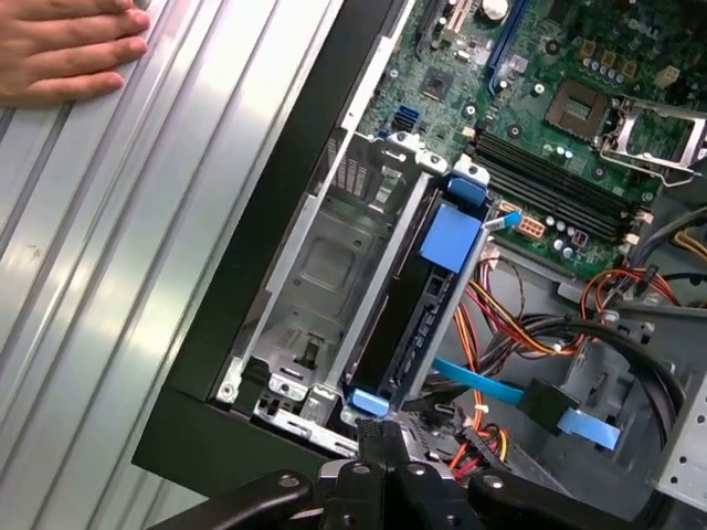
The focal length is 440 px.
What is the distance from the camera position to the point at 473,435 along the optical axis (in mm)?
186

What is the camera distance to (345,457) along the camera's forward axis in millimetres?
186

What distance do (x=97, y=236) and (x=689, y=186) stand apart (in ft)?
1.539

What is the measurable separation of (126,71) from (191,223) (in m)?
0.136

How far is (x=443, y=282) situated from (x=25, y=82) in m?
0.341

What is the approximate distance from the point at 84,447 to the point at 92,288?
0.128m

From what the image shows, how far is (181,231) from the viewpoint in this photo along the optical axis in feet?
1.159

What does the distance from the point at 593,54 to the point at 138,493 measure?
50.8 cm

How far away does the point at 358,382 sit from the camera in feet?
0.658

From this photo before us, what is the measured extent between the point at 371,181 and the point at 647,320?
213 millimetres

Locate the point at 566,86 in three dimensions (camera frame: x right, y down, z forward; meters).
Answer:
(0.169, -0.146, 0.344)

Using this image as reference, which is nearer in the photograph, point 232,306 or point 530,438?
point 232,306

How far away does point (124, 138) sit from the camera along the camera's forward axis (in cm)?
35.2

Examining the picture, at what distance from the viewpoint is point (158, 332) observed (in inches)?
13.85

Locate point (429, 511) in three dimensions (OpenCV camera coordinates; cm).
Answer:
(1.6, 5.0, 9.0)

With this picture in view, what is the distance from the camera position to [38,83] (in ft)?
1.062

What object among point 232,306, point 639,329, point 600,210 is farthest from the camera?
point 600,210

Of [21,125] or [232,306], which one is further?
[21,125]

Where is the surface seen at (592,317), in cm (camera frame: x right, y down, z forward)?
(19.0, 3.7, 34.5)

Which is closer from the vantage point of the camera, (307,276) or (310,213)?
(310,213)

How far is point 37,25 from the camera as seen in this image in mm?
304

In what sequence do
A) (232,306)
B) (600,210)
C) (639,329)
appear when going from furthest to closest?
(600,210)
(639,329)
(232,306)

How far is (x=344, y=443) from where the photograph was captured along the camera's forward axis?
18.5 cm
